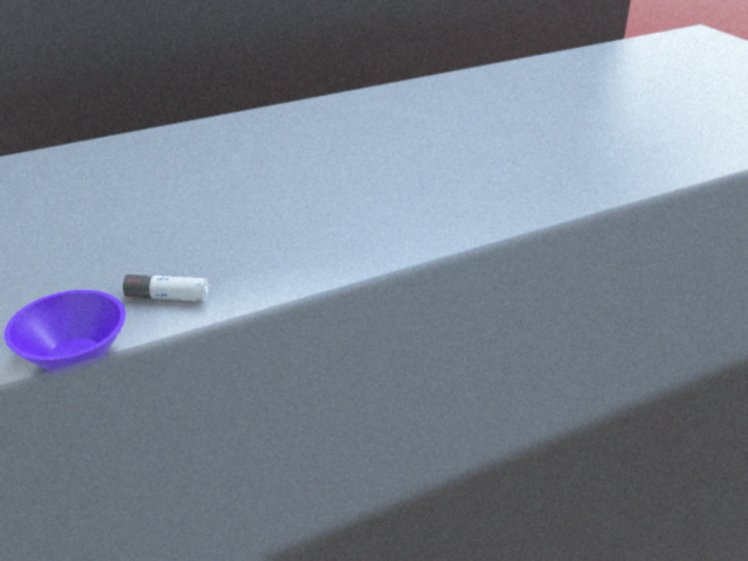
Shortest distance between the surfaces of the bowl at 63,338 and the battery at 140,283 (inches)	1.4 inches
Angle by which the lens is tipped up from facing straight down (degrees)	56°
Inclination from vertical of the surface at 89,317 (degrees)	37°
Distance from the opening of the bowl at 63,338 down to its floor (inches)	1.1 inches
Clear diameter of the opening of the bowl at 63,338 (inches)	3.0 inches
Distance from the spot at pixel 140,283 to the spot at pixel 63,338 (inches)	2.9 inches
